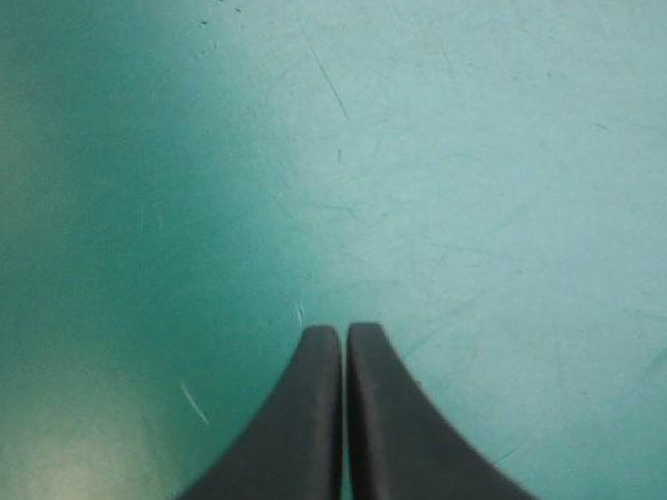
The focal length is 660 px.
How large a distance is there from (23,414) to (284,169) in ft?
0.47

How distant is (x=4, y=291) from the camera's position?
0.919 feet

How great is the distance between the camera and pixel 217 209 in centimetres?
28.3

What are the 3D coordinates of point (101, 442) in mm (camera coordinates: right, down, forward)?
(-90, 75, 269)

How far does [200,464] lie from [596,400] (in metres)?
0.16

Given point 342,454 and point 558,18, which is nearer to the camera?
point 342,454

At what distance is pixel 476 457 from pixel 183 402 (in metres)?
0.21

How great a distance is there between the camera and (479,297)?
27.3 cm

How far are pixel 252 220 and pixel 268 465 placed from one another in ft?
0.69

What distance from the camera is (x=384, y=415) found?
87 millimetres

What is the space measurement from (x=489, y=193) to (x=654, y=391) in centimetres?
9.9

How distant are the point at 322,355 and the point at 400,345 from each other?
0.563 ft

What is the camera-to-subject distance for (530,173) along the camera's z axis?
0.28 m

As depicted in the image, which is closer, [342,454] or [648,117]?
[342,454]

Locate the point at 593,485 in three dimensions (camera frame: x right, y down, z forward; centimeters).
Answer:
(9.8, 8.9, 26.1)

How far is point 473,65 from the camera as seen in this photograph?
0.29 meters

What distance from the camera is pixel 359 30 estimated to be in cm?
29.3

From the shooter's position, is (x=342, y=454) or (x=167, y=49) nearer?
(x=342, y=454)

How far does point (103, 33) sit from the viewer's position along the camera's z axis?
0.30 m

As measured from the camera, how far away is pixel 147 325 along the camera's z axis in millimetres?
276

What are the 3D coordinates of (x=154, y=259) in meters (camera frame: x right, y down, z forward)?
(-0.075, 0.004, 0.280)
